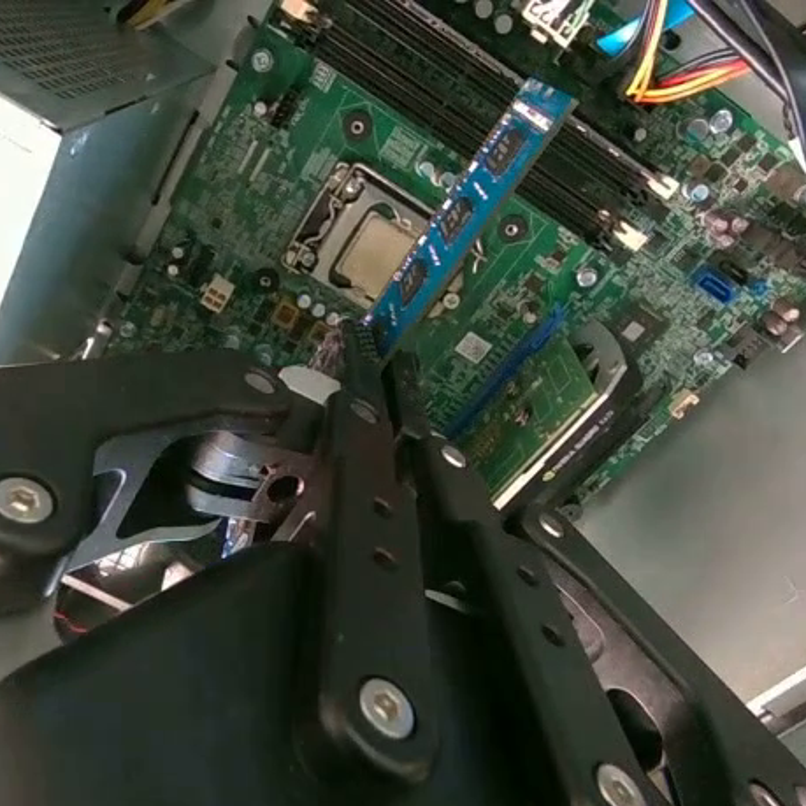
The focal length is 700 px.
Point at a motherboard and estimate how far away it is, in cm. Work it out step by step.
Location: (631, 276)
Endpoints: (215, 123), (788, 350)
Span in the image = sqrt((788 - 215)^2 + (350 - 123)^2) = 616 px
Real span ≈ 25.0 cm
Depth = focal length * real span / span in the image = 700 * 25.0 / 616 = 28.4 cm
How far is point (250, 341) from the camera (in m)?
0.32
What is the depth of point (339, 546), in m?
0.09
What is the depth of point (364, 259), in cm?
29.2
